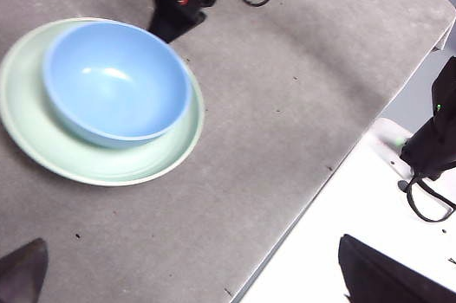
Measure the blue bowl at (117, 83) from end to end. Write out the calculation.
Actual size ≈ 14.8 cm
Opposite edges: (91, 23), (143, 143)
Apparent size = √((143 - 91)² + (143 - 23)²) = 131 px
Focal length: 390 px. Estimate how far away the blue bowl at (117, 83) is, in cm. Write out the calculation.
Distance = focal length × actual size / apparent size = 390 × 14.8 / 131 = 44.1 cm
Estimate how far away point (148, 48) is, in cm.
46.3
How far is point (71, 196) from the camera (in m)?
0.408
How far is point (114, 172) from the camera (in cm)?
41.6
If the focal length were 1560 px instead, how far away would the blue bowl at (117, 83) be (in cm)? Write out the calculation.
Distance = focal length × actual size / apparent size = 1560 × 14.8 / 131 = 176.2 cm
